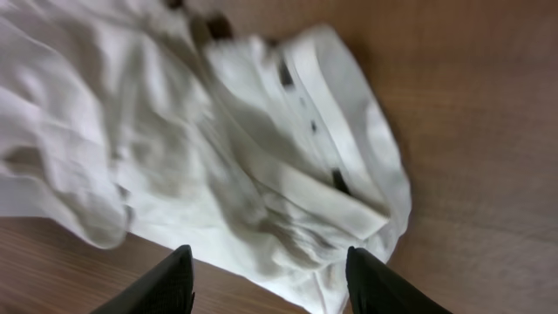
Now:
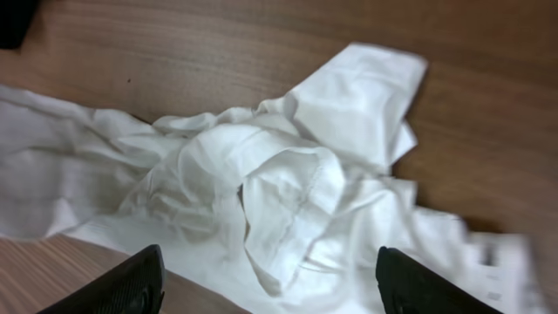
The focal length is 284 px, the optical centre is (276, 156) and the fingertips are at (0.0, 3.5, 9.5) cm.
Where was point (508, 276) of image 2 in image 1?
[308, 84]
